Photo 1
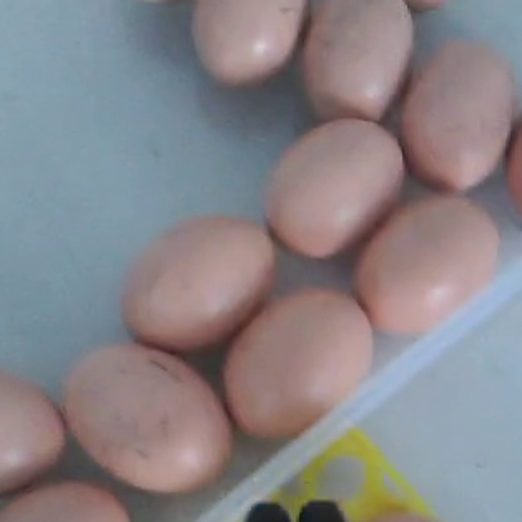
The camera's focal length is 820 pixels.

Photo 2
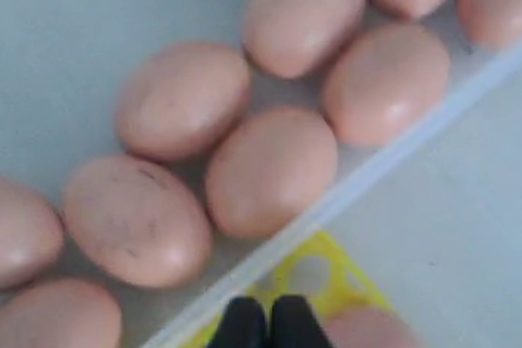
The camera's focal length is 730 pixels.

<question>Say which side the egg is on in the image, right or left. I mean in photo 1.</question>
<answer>left</answer>
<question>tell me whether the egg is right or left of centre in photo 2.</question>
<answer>left</answer>
